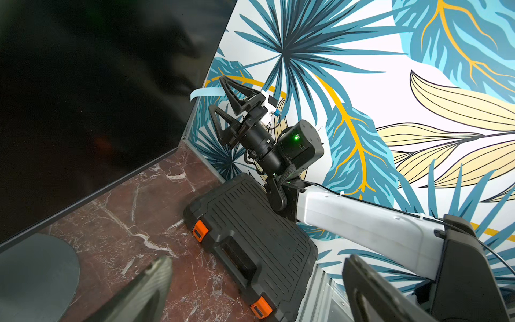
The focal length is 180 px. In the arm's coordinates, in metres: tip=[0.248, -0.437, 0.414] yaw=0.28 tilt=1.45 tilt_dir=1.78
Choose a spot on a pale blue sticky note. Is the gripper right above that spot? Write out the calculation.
Pale blue sticky note: at (202, 90)
Spot straight below the gripper: below the picture
Gap right in the picture ≈ -0.091 m
Gap up in the picture ≈ 0.312 m
Picture right, in the arm's axes = (cos(yaw), sin(yaw)) = (cos(0.28), sin(0.28)) = (0.961, 0.276)
Picture up, in the arm's axes = (-sin(yaw), cos(yaw)) = (-0.276, 0.961)
Move = gap right × picture right + gap up × picture up = -0.091 × (0.961, 0.276) + 0.312 × (-0.276, 0.961) = (-0.174, 0.275) m
Target = tip + move = (0.248, -0.437) + (-0.174, 0.275) = (0.074, -0.162) m
Distance to move = √((-0.174)² + 0.275²) = 0.325 m
Lined up (within 0.02 m)? 0.325 ≥ 0.02, so no
